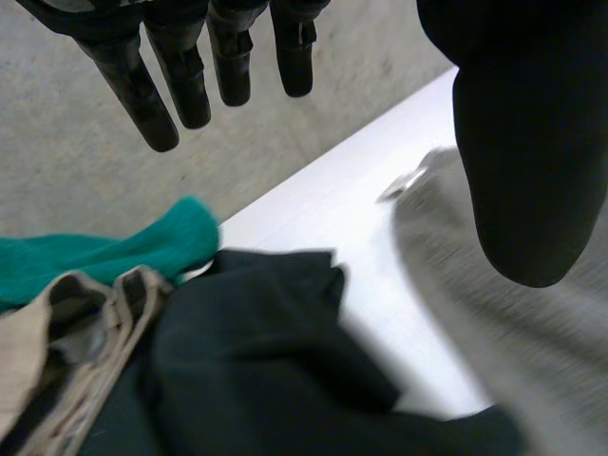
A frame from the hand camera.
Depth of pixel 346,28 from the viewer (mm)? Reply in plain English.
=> The camera is 635 mm from pixel 346,28.
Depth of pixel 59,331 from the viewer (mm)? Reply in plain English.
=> The camera is 268 mm from pixel 59,331.
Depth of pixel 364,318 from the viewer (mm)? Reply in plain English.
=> The camera is 284 mm from pixel 364,318.
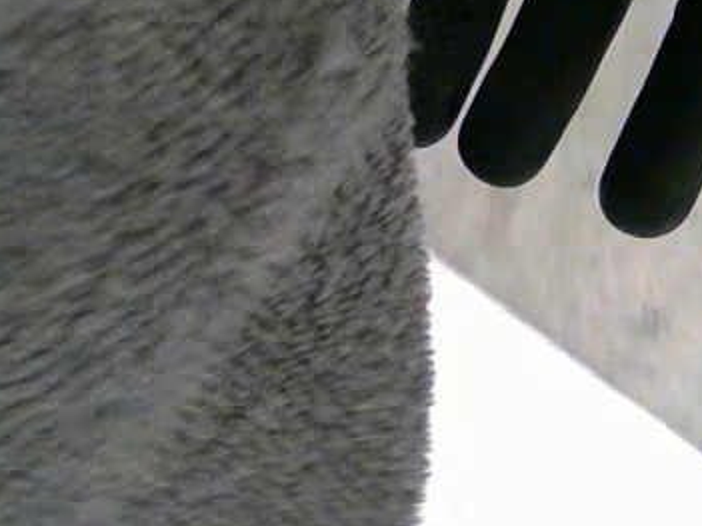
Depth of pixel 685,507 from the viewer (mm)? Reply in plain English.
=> The camera is 588 mm from pixel 685,507.
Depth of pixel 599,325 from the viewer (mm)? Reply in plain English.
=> The camera is 703 mm from pixel 599,325.
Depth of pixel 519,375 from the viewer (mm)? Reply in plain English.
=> The camera is 643 mm from pixel 519,375.
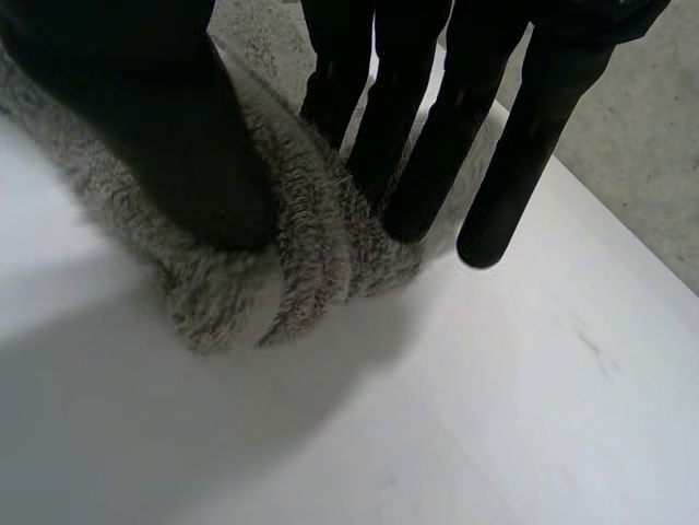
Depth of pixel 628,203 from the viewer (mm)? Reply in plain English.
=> The camera is 565 mm from pixel 628,203.
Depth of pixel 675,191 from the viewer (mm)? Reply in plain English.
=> The camera is 534 mm from pixel 675,191.
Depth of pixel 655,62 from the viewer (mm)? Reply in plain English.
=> The camera is 507 mm from pixel 655,62.
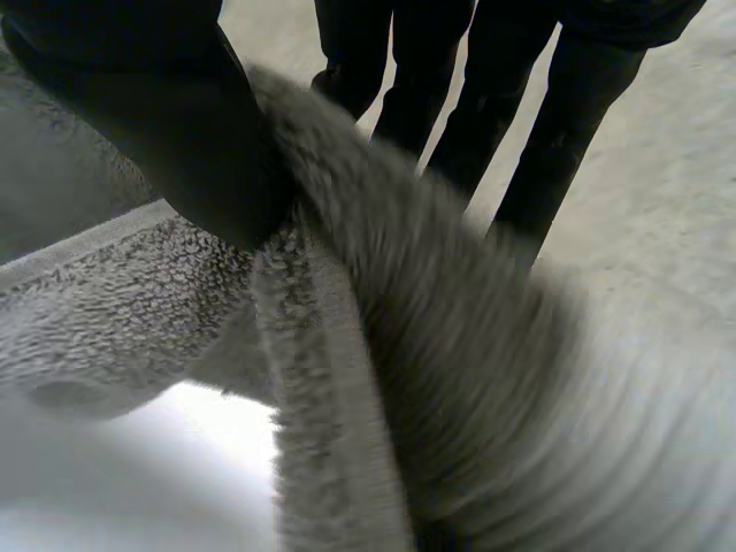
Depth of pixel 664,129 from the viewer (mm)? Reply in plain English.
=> The camera is 547 mm from pixel 664,129.
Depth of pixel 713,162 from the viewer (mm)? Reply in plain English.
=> The camera is 530 mm from pixel 713,162.
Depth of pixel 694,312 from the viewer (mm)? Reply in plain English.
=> The camera is 550 mm from pixel 694,312.
